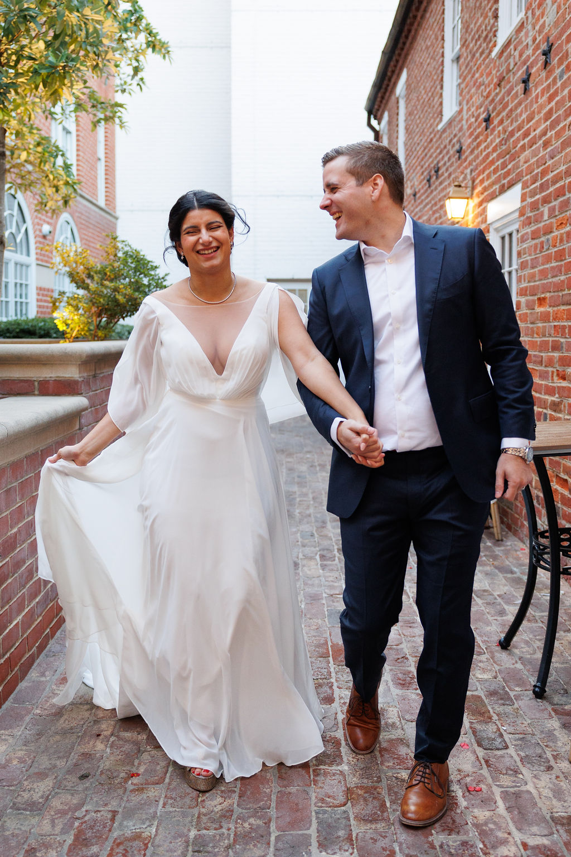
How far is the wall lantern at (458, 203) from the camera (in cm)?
781.2
